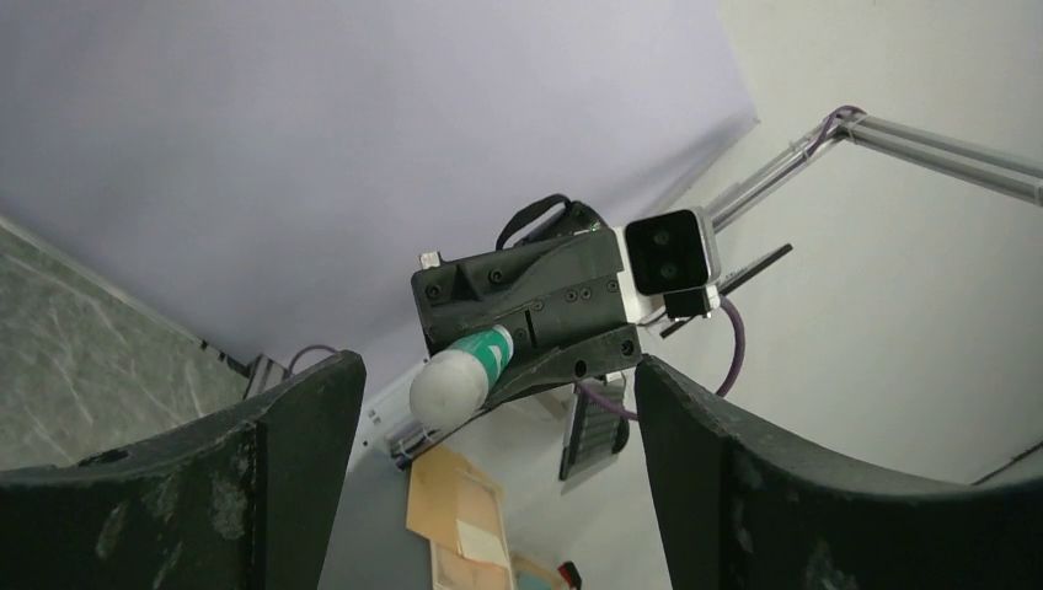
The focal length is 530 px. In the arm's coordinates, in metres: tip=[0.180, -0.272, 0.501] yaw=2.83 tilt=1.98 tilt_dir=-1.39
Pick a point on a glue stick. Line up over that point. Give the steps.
Glue stick: at (461, 371)
Spot straight below the gripper: (487, 369)
Gap right in the image ≈ -0.007 m
Gap up in the image ≈ -0.013 m
Image right, in the arm's axes = (cos(yaw), sin(yaw)) = (cos(2.83), sin(2.83)) = (-0.952, 0.307)
Image up, in the arm's axes = (-sin(yaw), cos(yaw)) = (-0.307, -0.952)
Move = gap right × image right + gap up × image up = -0.007 × (-0.952, 0.307) + (-0.013) × (-0.307, -0.952) = (0.011, 0.010) m
Target = tip + move = (0.180, -0.272) + (0.011, 0.010) = (0.191, -0.262) m
Distance to move = √(0.011² + 0.010²) = 0.015 m
Lined up already (within 0.02 m)? 0.015 < 0.02, so yes
